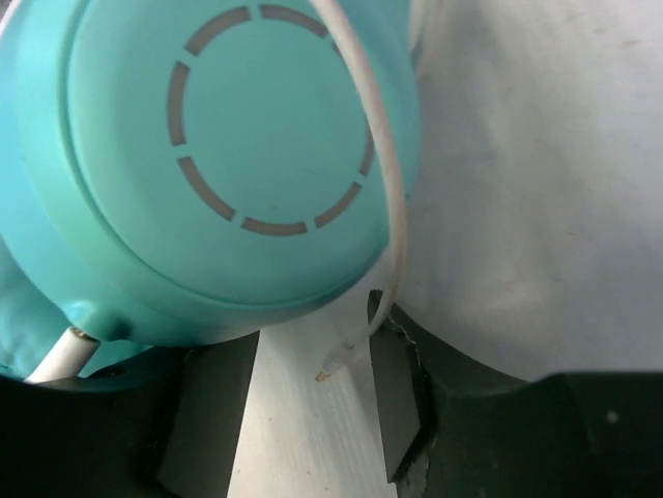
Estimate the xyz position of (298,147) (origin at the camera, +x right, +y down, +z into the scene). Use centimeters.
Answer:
(-0.6, -1.9, 7.4)

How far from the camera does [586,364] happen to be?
4.15 inches

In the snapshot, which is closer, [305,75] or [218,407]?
[305,75]

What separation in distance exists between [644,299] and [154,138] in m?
0.11

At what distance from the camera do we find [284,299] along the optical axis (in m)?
0.08

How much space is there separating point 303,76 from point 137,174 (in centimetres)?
3.3

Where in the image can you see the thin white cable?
(391, 187)

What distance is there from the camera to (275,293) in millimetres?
77

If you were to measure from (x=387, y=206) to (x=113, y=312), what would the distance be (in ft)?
0.19

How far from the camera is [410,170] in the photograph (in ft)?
0.29

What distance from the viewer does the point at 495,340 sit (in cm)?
12.1

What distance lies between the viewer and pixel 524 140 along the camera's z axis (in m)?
0.12

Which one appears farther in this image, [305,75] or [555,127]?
[555,127]

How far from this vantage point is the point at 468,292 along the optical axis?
126 mm

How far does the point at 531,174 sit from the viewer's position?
0.12 meters

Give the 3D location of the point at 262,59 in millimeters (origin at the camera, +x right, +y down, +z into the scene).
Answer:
(-12, -33, 69)

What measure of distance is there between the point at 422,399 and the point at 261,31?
0.07 m

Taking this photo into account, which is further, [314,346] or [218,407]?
[314,346]
